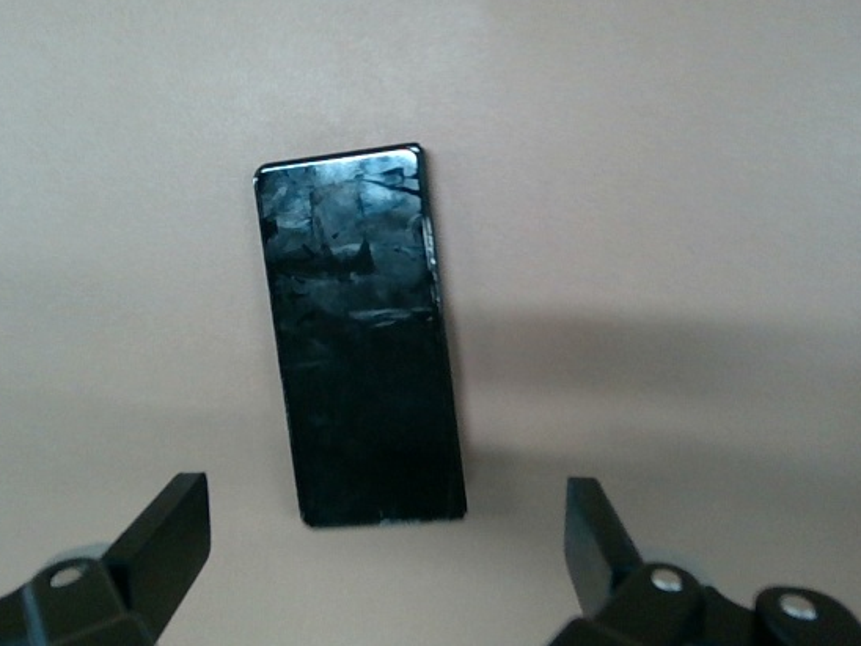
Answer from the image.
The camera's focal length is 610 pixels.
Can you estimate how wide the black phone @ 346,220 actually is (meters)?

0.07 m

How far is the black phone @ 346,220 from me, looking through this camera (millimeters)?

Close to 249 mm.

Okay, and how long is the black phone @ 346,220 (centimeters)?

I make the black phone @ 346,220 about 16 cm.

